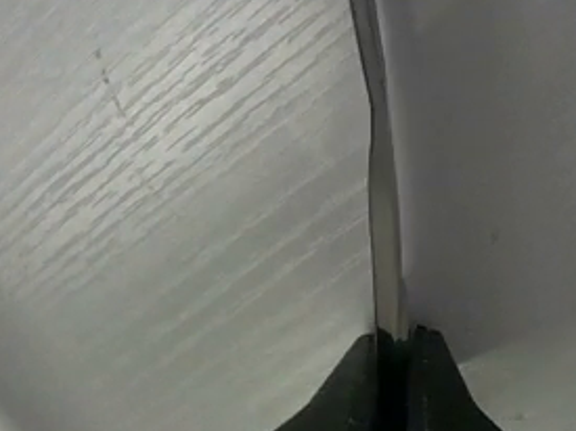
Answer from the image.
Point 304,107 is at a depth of 12.7 centimeters.
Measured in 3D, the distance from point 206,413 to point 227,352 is 1.5 centimeters.
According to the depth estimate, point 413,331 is 13.6 centimeters from the camera.
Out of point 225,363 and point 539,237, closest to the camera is point 539,237.
